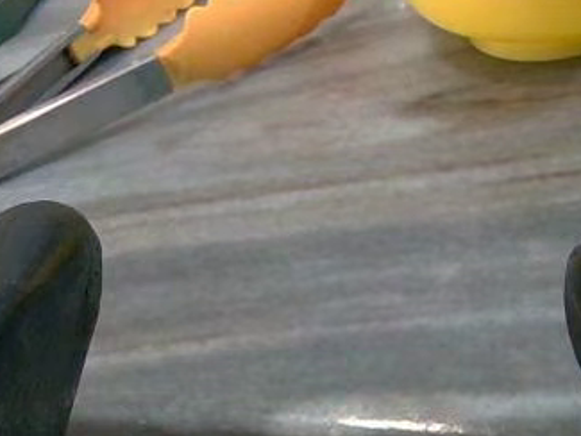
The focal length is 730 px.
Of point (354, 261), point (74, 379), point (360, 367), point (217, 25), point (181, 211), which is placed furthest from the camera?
point (217, 25)

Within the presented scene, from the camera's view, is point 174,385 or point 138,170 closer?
point 174,385

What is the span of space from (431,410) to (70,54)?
0.233 meters

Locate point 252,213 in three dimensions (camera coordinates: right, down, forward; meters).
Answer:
(-0.011, -0.001, 0.203)

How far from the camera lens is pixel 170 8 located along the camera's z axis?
335 millimetres

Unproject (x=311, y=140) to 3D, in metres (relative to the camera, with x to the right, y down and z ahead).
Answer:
(0.006, -0.024, 0.223)

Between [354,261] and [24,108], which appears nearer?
[354,261]

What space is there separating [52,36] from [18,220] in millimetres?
316

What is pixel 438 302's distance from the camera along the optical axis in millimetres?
159

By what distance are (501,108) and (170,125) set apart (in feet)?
0.372

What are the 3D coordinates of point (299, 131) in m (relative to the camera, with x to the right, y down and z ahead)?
(0.003, -0.028, 0.229)

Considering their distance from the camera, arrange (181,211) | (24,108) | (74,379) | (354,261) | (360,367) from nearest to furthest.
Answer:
(74,379)
(360,367)
(354,261)
(181,211)
(24,108)

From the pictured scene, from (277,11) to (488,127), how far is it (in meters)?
0.098

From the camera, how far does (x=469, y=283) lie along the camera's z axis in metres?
0.161

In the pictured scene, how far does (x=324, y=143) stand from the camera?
0.220 meters

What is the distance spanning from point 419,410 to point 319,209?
70 mm

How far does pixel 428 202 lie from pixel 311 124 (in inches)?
2.35

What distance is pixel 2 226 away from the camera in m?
0.087

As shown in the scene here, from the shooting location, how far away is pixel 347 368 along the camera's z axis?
0.153m

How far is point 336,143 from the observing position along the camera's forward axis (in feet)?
0.714

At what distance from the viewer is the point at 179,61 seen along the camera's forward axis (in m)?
0.259

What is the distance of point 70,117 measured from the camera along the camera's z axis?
260 millimetres

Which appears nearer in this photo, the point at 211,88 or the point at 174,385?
the point at 174,385
